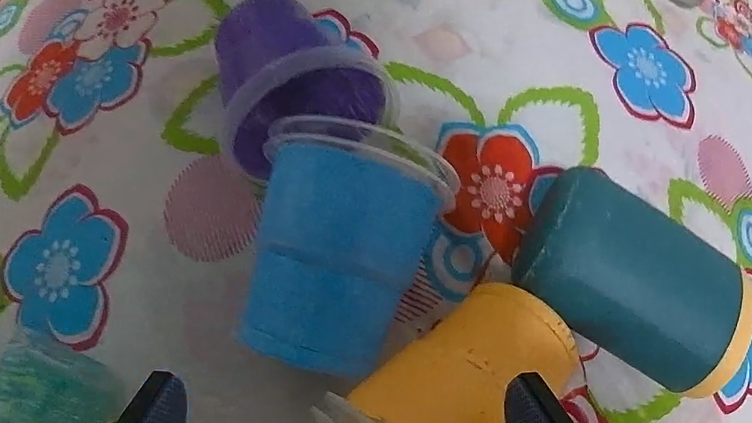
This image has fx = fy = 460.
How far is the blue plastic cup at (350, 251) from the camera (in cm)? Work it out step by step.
Physical size ≈ 5.7 cm
Edges: (260, 221), (416, 273)
Size in the image = √((416 - 260)² + (273 - 221)²) = 164 px
Distance from the camera = focal length × physical size / size in the image = 460 × 5.7 / 164 = 16.0 cm
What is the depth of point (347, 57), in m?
0.161
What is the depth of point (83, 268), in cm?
21.2
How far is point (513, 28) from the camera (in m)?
0.247
